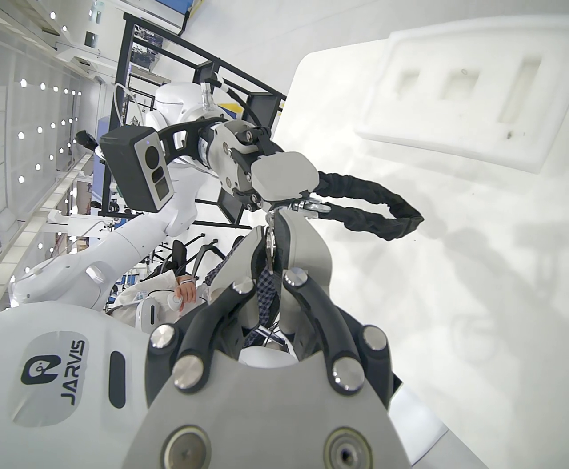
Of the surface at (245, 254) and the white foam tray near (454, 147), the camera is farther from the white foam tray near (454, 147).
The depth gap between the surface at (371, 368) and the farther surface at (58, 108) is 436.8 cm.
A straight line from the surface at (117, 340) to the white foam tray near (454, 147) would be 54.9 cm long.
Looking at the surface at (117, 340) and the surface at (422, 120), the camera sits closer to the surface at (117, 340).
